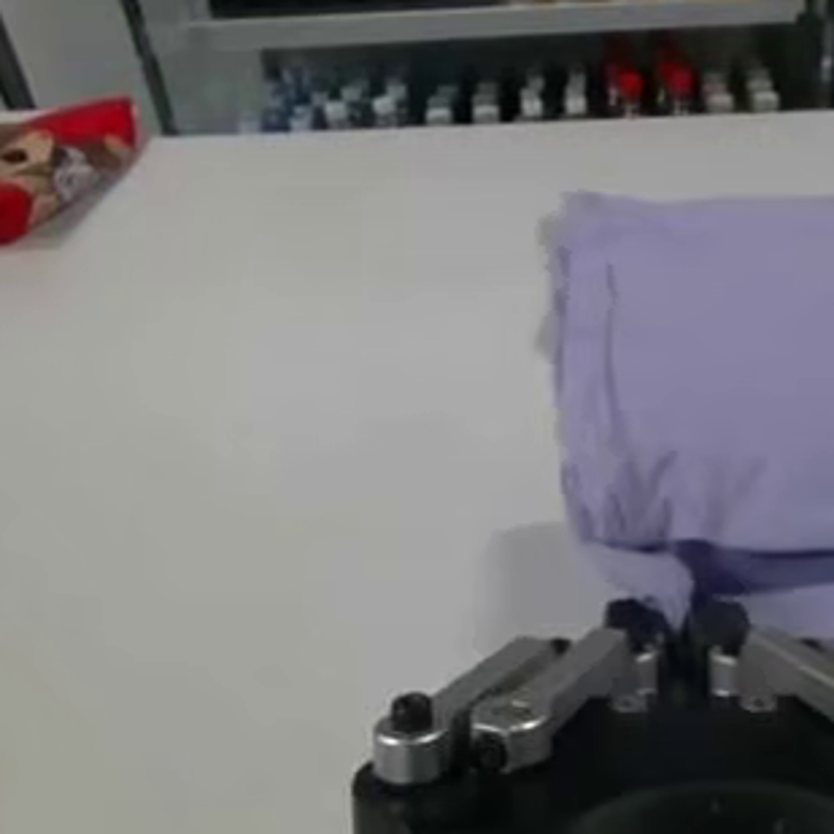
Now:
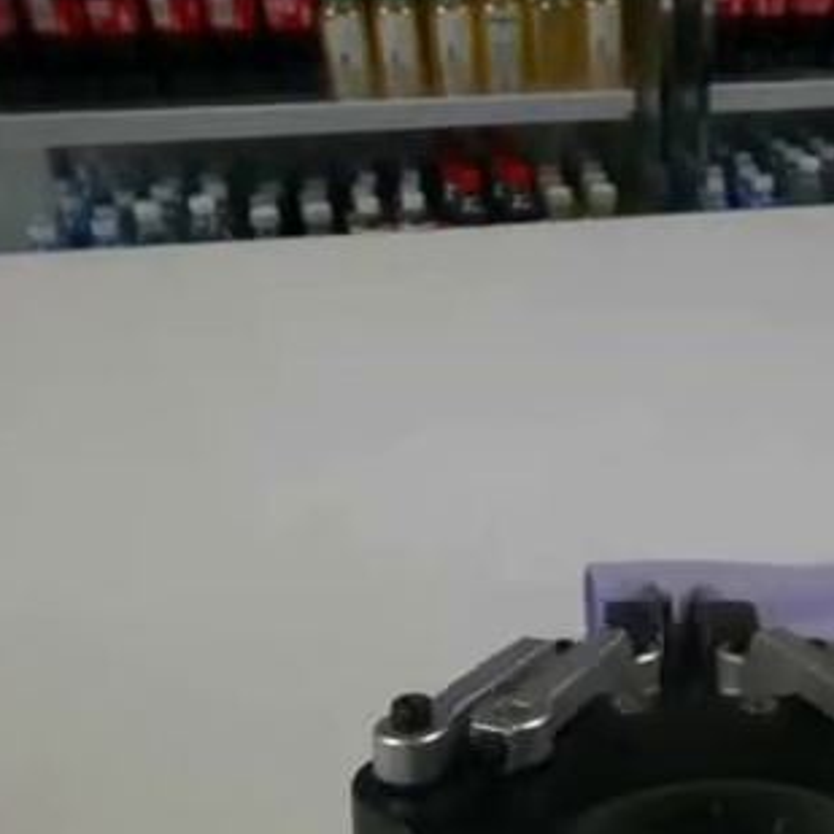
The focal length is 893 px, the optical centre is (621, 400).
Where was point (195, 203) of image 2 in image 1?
[378, 104]
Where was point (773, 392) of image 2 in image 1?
[809, 281]
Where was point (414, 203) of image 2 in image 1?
[577, 108]
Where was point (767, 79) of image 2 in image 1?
out of view
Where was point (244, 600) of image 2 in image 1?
[291, 416]
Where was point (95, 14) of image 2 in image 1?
out of view
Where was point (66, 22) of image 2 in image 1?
out of view
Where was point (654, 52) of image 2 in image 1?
out of view
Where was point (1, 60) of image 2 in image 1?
out of view
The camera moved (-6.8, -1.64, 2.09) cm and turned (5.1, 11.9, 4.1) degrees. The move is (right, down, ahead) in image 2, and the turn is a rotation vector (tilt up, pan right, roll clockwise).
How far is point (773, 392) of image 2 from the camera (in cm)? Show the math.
Match in image 1: (809, 281)
Lens distortion: small
Corrected for the turn = (809, 281) rotated by (-5.1, -11.9, -4.1) degrees = (614, 357)
Shift in x = 614 - 773 = -159 px
Pixels from centre = 614 - 621 = -7 px
Depth = (focal length * move right - pixels from centre * move ahead) / shift = (893 * (-6.8) - (-7) * 2.09) / (-159) = (-6072.4 - (-14.63)) / (-159) = -6057.77 / (-159) = 38.1 cm
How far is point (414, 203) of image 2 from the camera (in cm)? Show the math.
Match in image 1: (577, 108)
Lens distortion: small
Corrected for the turn = (577, 108) rotated by (-5.1, -11.9, -4.1) degrees = (371, 196)
Shift in x = 371 - 414 = -43 px
Pixels from centre = 371 - 621 = -250 px
Depth = (focal length * move right - pixels from centre * move ahead) / shift = (893 * (-6.8) - (-250) * 2.09) / (-43) = (-6072.4 - (-522.5)) / (-43) = -5549.9 / (-43) = 129.1 cm
